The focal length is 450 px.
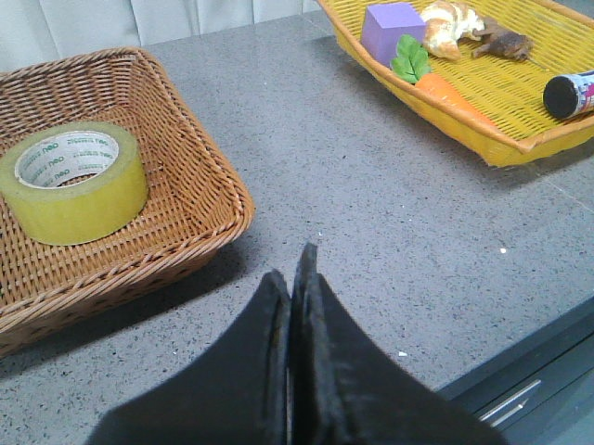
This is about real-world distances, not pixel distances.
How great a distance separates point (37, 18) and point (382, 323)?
0.589m

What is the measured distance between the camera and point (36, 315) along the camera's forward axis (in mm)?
270

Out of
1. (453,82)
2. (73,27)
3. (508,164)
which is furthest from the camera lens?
(73,27)

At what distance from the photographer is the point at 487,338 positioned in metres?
0.325

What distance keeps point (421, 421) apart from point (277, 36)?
2.365 ft

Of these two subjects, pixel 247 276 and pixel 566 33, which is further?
pixel 566 33

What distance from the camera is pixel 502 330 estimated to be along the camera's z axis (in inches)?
13.00

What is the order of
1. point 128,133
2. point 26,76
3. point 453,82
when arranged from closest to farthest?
point 128,133 < point 26,76 < point 453,82

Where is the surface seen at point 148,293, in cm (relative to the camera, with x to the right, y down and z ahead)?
(-11.7, 7.2, 35.8)

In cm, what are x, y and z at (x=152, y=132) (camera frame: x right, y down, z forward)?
(-15.3, -7.4, 48.2)

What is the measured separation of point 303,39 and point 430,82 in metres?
0.267

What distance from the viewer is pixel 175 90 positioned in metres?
0.460

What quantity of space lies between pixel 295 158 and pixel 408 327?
8.70 inches

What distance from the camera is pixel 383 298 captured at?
351mm

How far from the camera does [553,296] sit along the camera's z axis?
352 millimetres

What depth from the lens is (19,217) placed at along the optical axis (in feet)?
1.197

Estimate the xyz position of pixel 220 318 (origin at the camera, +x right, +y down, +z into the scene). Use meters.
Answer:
(-0.058, 0.087, 0.341)

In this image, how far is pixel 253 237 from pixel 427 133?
24.2 cm

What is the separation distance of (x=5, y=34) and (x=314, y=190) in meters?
0.476

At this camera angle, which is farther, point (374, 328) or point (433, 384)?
point (374, 328)

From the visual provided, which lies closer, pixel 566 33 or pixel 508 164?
pixel 508 164

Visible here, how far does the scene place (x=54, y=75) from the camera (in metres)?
0.501

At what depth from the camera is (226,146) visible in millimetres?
504
